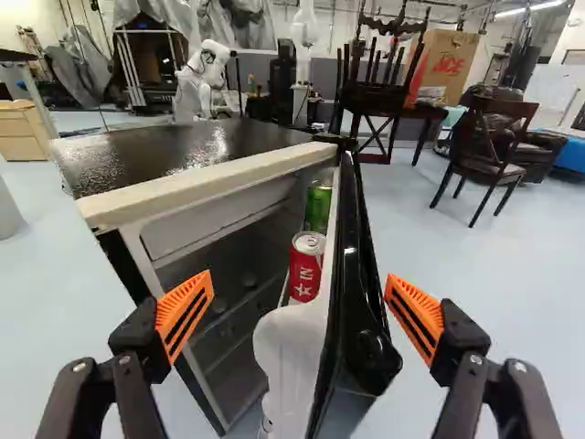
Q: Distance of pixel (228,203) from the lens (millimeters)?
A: About 419 millimeters.
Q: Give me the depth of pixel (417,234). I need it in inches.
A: About 64.3 inches from the camera.
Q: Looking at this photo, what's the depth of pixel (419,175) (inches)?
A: The depth is 107.2 inches.
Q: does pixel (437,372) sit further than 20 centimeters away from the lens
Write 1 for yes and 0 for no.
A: 0
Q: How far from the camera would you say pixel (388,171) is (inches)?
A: Maybe 109.3 inches.
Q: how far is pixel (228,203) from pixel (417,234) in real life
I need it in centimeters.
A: My estimate is 158.0 centimeters.
